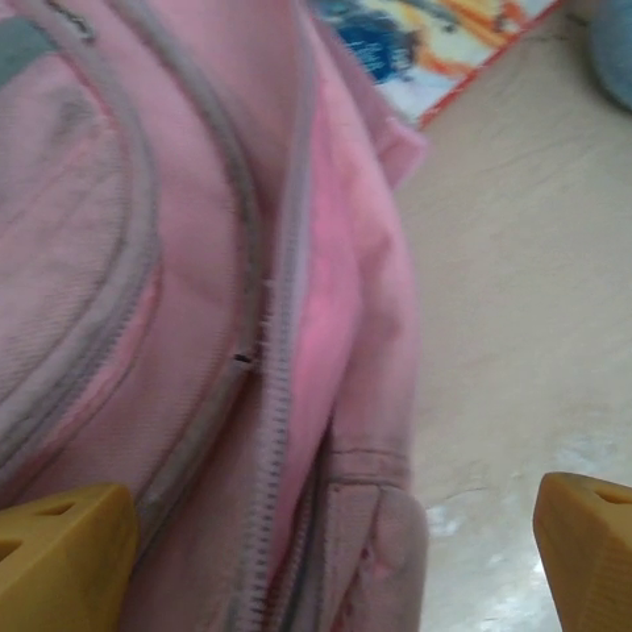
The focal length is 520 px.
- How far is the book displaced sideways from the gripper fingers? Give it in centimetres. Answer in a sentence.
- That's 3.5 centimeters right.
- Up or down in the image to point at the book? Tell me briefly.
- Should be up.
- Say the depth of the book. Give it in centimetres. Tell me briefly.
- Estimated at 18.9 centimeters.
